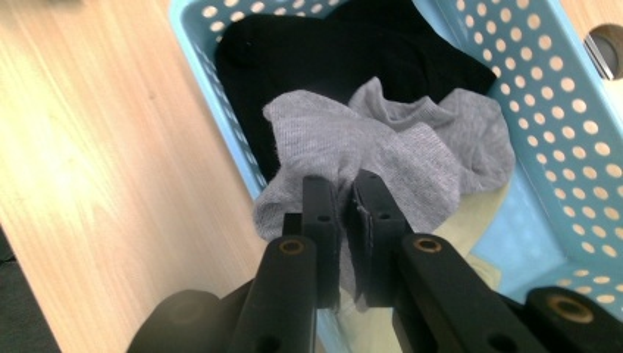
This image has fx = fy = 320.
| black garment position in the image | (331, 50) |
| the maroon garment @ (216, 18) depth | Can't see any maroon garment |
